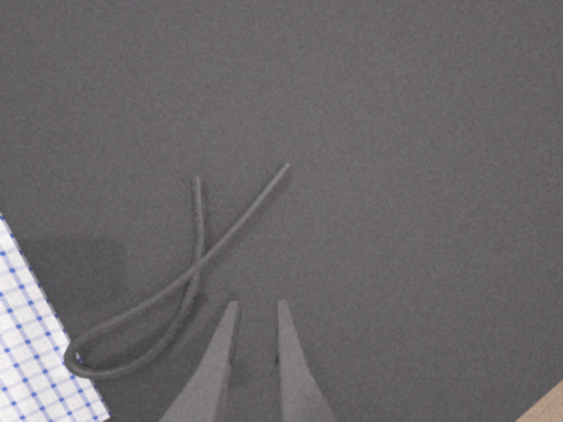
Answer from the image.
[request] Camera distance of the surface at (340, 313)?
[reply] 21.8 cm
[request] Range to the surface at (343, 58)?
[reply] 19.8 cm
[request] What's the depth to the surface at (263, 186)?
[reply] 19.0 cm
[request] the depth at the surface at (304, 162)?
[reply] 19.7 cm
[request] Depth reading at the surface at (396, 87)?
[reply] 21.2 cm
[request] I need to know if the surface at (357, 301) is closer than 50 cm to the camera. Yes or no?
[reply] Yes
